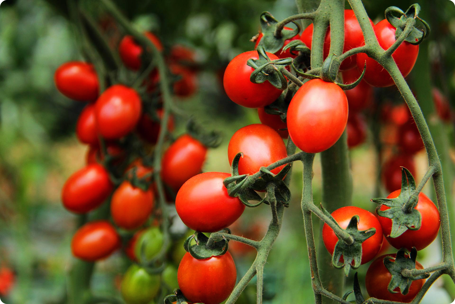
the dark red tomato near (317, 116) aperture needed: 3cm
line length the dark red tomato near (317, 116) to the green calyx near (402, 207): 7cm
camera depth of the green calyx near (402, 207): 31cm
